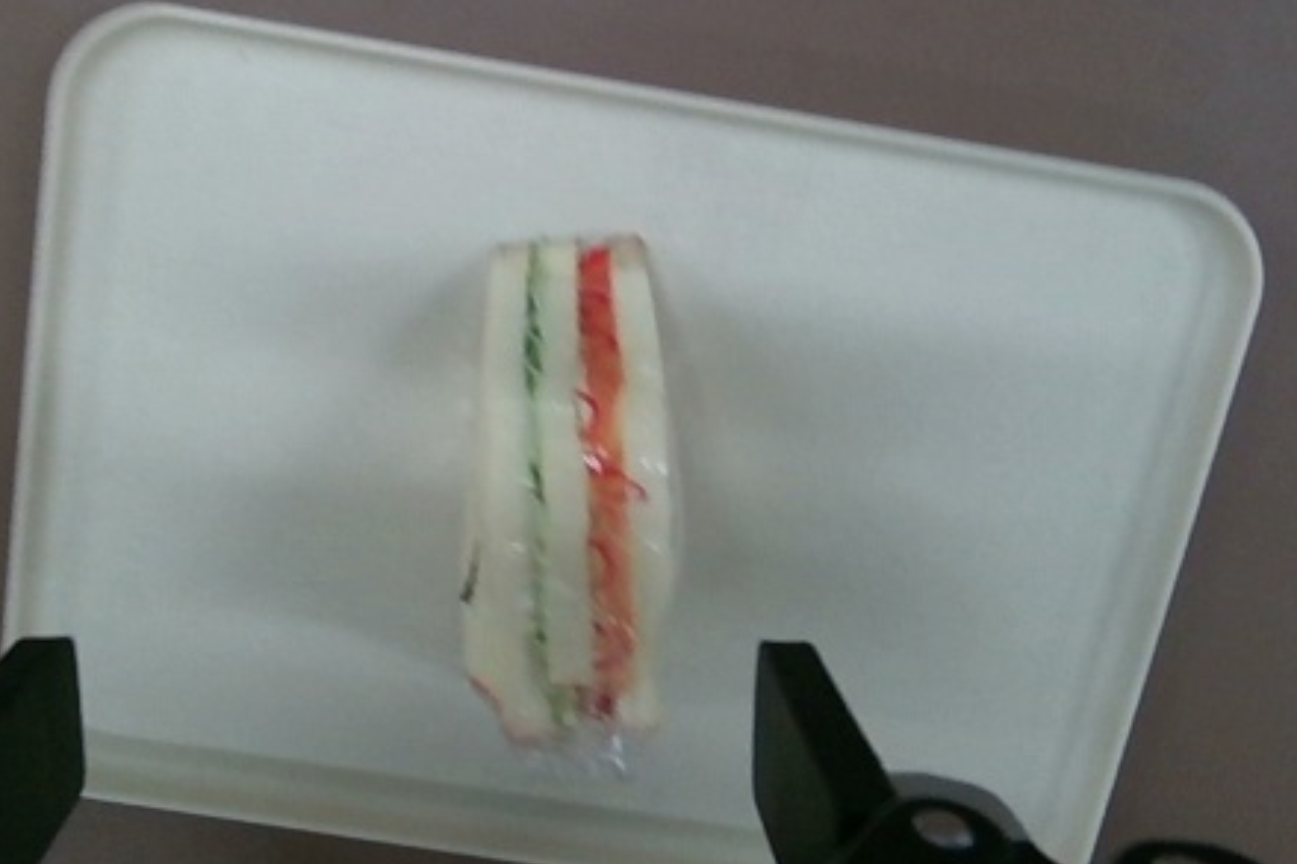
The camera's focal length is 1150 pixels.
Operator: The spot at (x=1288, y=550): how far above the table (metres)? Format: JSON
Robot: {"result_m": 0.000}
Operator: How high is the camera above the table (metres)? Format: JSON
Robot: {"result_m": 0.360}
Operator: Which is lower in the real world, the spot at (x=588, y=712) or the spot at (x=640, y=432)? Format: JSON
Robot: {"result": "spot at (x=640, y=432)"}
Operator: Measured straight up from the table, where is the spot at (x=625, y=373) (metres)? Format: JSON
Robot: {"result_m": 0.035}
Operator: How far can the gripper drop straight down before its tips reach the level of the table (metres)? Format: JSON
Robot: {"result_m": 0.209}
